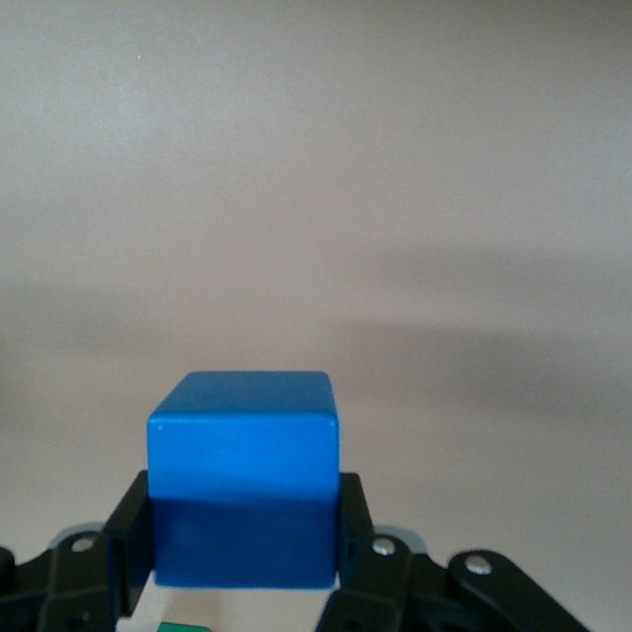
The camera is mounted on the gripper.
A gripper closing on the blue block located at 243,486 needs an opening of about 5.1 centimeters.
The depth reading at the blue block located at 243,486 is 13.8 centimeters.
